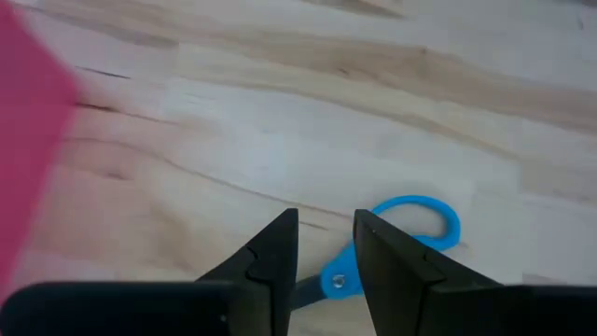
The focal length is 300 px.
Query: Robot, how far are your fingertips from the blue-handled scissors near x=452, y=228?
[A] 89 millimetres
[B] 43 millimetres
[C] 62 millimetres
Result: A
